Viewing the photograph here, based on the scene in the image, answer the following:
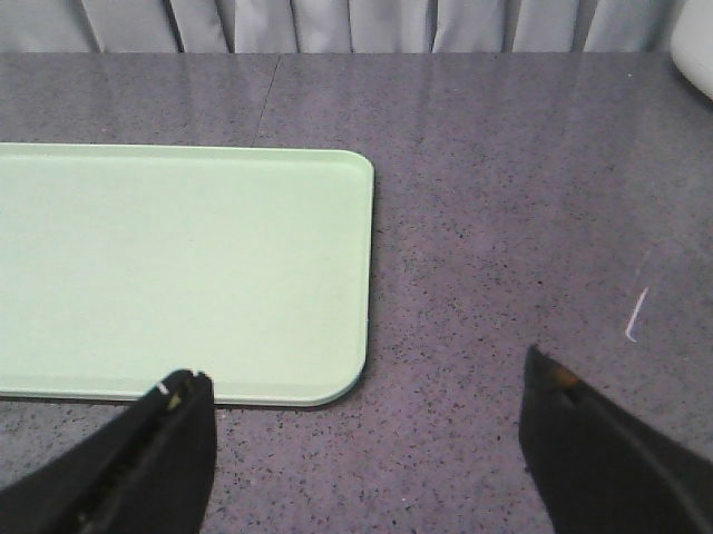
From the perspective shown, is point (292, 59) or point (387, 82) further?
point (292, 59)

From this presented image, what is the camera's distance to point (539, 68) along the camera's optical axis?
2.134ft

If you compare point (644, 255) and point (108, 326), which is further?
point (644, 255)

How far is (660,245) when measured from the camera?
417 millimetres

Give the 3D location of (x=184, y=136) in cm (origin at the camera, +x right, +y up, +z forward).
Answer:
(-16.7, 11.7, 54.7)

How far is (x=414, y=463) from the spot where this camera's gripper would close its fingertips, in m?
0.195

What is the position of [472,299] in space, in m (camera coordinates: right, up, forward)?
(0.083, -0.032, 0.379)

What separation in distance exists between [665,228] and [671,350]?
12.7cm

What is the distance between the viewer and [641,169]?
0.492m

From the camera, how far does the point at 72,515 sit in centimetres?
6.5

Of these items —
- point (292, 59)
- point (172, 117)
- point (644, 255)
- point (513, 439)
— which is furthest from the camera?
point (292, 59)

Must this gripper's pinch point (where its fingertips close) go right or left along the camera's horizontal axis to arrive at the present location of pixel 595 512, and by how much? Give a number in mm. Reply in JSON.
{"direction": "right", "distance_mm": 34}

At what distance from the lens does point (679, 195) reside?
0.463m

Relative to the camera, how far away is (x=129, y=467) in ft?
0.262

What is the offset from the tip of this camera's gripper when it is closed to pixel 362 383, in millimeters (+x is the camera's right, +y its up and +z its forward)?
(3, -46, 213)

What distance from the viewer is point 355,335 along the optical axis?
352mm

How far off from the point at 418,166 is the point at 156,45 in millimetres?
410

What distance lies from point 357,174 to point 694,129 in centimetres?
34.0

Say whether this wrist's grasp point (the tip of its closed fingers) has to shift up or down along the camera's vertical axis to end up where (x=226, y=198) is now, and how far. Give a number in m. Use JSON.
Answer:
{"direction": "up", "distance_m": 0.079}

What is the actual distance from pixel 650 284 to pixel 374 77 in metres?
0.387

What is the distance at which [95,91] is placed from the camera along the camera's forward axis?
621mm

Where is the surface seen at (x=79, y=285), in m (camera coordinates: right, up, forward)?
(-0.191, -0.022, 0.386)

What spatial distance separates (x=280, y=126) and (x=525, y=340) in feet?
1.098

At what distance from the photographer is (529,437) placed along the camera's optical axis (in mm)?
111

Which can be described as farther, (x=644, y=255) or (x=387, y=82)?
(x=387, y=82)

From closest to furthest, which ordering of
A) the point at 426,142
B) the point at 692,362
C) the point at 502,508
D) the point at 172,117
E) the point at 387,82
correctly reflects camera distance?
the point at 502,508 < the point at 692,362 < the point at 426,142 < the point at 172,117 < the point at 387,82

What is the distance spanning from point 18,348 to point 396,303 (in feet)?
0.800
